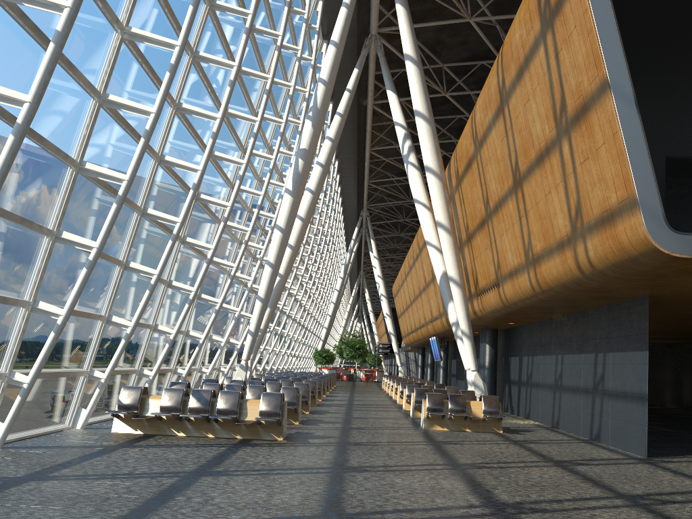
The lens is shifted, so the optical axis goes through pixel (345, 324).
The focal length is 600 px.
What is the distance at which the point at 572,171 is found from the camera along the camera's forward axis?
9429 mm

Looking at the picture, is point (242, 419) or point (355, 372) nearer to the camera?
point (242, 419)

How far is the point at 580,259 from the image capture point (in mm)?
9867

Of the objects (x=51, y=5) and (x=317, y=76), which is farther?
(x=317, y=76)

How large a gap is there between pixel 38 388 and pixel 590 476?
29.4ft

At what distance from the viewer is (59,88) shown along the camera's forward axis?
27.0 ft

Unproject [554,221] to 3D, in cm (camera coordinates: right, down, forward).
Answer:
(372, -182, 1063)

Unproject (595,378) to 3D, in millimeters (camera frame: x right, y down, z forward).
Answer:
(5681, 1242, 13555)

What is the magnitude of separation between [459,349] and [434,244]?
12.5ft

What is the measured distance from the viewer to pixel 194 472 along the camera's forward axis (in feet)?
25.2

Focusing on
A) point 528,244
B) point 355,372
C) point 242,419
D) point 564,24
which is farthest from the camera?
point 355,372

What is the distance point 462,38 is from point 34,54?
25.4 meters

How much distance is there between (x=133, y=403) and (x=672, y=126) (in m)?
13.3

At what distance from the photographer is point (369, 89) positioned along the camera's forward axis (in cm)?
2832

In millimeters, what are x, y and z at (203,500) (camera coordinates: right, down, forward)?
(-1493, 1841, 6224)

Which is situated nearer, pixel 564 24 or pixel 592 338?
pixel 564 24

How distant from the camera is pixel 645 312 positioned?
1132cm

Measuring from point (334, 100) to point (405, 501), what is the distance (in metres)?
25.4

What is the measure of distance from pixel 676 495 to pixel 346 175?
3473cm

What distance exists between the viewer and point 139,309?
38.1 ft

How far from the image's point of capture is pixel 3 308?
8.44 meters

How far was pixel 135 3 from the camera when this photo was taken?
9322 millimetres

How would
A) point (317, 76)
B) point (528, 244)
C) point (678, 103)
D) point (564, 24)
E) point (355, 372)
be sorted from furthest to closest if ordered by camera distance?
point (355, 372)
point (317, 76)
point (678, 103)
point (528, 244)
point (564, 24)
